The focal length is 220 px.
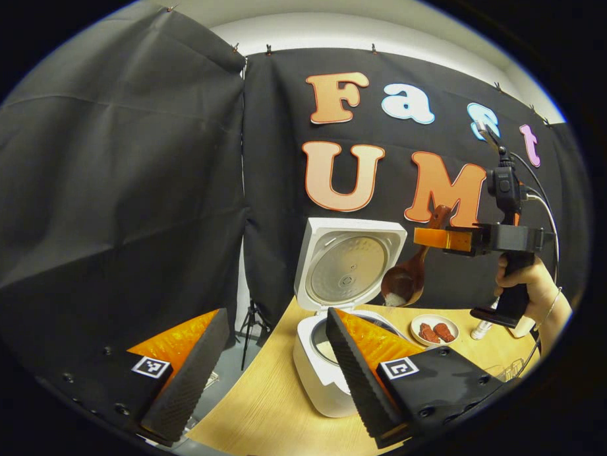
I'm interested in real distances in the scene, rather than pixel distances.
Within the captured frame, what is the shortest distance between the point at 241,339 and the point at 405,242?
4.165ft

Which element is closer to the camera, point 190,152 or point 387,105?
point 190,152

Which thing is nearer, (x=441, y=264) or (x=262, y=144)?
(x=441, y=264)

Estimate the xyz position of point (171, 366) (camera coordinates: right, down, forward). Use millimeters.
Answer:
(-56, 71, 60)

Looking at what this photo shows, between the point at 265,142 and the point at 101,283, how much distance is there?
2.839ft

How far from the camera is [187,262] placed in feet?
2.03

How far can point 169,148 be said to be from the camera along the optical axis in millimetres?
479

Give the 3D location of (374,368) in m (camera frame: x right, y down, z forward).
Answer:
(0.035, 0.073, 0.073)

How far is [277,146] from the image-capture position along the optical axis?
2.841 feet

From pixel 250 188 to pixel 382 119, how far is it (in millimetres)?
677

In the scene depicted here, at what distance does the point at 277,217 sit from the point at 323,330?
622 mm

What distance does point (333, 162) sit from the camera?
80.2 cm

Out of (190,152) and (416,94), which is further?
(416,94)

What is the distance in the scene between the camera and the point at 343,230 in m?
0.37

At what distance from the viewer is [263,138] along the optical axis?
33.76 inches

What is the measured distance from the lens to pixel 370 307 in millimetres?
753

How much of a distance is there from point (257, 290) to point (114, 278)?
30.18 inches

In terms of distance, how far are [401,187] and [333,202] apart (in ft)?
0.94

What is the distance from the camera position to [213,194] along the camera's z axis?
723 millimetres

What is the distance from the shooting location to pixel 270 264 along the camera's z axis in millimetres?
1002

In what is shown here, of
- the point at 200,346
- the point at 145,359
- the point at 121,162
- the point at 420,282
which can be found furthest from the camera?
the point at 121,162

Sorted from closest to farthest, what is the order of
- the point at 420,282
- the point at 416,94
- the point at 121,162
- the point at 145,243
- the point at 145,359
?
the point at 145,359, the point at 420,282, the point at 121,162, the point at 145,243, the point at 416,94

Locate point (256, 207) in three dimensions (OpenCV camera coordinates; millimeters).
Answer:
(-211, -106, 935)
